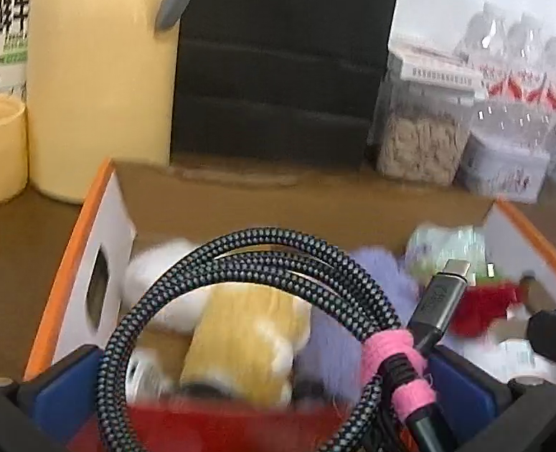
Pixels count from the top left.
- Assess if the black paper bag at <290, 27> is at a larger distance from the camera than the pink strap at <383, 349>.
- Yes
- Depth of the open cardboard box at <86, 258> from the viewer?
- Roughly 289 mm.
- closer one? the milk carton at <6, 13> / the yellow plush toy at <239, 336>
- The yellow plush toy is closer to the camera.
- How far from the camera would you say the point at <500, 181> is?
- Roughly 612 mm from the viewpoint.
- Out of the point at <238, 61> and the point at <97, 255>, which one is the farther away?
- It's the point at <238, 61>.
